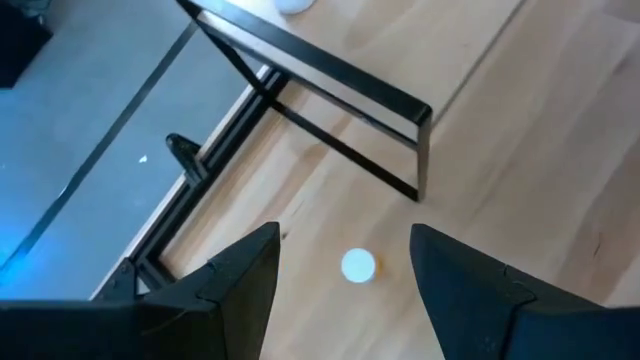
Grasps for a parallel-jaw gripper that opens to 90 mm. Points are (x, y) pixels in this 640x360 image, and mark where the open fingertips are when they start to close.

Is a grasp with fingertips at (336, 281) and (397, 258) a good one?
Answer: Yes

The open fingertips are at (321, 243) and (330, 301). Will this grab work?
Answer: No

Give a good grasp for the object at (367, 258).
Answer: [[365, 238], [365, 294]]

